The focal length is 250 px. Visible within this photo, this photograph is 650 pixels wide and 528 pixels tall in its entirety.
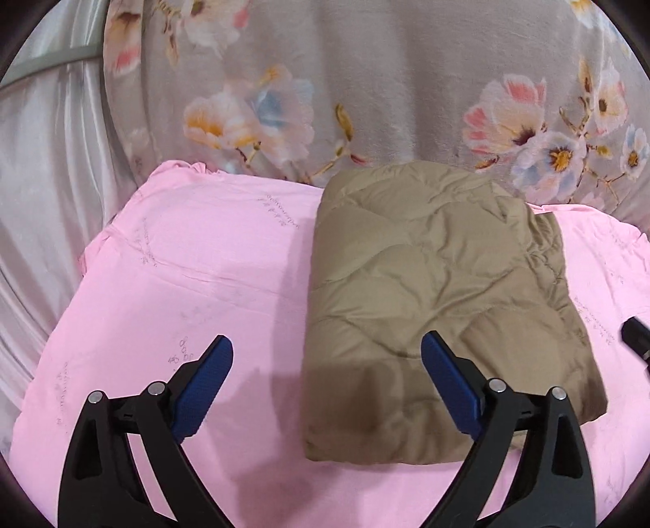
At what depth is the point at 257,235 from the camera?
0.35m

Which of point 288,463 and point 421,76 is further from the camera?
point 421,76

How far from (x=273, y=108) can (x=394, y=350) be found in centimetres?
41.3

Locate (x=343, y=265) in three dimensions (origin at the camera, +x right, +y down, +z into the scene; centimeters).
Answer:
(1.5, 0.2, 19.5)

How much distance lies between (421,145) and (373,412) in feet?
1.37

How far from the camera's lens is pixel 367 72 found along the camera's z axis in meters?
0.30

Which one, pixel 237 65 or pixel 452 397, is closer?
pixel 452 397

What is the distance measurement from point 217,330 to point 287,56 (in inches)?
15.82

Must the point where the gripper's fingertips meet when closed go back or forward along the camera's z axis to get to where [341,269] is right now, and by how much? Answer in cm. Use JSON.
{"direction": "forward", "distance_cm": 6.3}

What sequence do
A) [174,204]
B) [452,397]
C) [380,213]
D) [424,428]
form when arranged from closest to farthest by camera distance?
[452,397]
[424,428]
[380,213]
[174,204]

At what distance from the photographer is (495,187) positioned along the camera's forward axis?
23.2cm

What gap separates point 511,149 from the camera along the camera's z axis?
340 millimetres

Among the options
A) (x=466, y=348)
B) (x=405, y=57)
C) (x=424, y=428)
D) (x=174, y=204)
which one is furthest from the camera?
(x=174, y=204)

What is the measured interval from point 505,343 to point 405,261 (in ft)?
0.34

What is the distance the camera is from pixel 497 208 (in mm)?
211

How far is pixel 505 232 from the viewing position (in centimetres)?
19.3

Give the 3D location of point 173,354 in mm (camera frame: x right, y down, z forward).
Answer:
(-170, 103, 230)

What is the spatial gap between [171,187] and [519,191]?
2.400 feet

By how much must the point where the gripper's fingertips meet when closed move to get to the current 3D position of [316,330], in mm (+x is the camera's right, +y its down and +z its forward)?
(-6, 14, 43)

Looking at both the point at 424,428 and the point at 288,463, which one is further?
the point at 288,463

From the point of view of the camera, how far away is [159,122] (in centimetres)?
38.8

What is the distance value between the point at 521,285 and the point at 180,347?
1.138 ft

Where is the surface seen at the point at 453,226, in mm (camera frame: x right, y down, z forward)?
(116, -32, 203)

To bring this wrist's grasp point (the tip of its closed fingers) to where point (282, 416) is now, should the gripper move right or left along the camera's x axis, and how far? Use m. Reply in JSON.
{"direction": "left", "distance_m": 0.039}

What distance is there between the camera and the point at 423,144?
0.38 m

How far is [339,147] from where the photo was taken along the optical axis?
0.42 m

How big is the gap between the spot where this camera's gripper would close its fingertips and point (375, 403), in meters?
0.06
